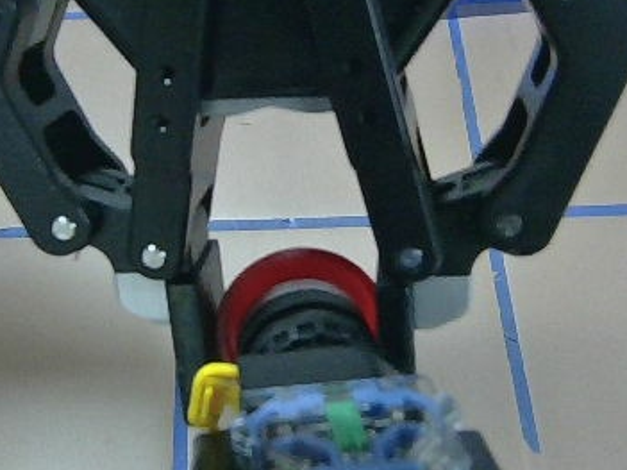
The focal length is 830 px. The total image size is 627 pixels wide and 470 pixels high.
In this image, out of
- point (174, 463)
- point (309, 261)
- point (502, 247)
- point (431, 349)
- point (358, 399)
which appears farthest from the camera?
point (431, 349)

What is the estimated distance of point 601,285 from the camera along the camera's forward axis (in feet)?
2.075

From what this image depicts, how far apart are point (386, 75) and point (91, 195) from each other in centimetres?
6.8

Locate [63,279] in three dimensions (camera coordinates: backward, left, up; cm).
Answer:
(-64.6, 19.6, -3.5)

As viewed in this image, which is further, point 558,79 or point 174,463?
point 174,463

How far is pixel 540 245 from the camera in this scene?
0.161 m

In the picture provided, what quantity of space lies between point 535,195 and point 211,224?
52.6 cm

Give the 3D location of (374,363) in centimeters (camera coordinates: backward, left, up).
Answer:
(-15.1, -1.1, -2.3)

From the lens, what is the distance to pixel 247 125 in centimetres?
71.5

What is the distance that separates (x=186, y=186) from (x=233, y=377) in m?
0.037

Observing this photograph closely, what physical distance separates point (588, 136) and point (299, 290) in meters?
0.068

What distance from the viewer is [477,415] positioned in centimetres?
58.6

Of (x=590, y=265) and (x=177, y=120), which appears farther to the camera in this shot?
(x=590, y=265)

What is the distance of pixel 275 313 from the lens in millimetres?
173

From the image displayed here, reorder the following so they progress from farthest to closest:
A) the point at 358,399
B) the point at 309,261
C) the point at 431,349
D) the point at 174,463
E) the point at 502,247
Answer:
the point at 431,349, the point at 174,463, the point at 309,261, the point at 502,247, the point at 358,399

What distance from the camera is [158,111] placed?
0.150 meters

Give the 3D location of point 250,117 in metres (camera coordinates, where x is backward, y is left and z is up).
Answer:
(-0.719, 0.055, 0.104)

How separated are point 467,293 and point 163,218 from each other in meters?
0.063

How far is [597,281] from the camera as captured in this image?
2.081ft

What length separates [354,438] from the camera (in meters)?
0.131

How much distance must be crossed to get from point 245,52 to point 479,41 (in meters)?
0.652

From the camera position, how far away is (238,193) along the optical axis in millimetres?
680

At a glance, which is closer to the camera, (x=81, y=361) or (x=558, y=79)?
(x=558, y=79)
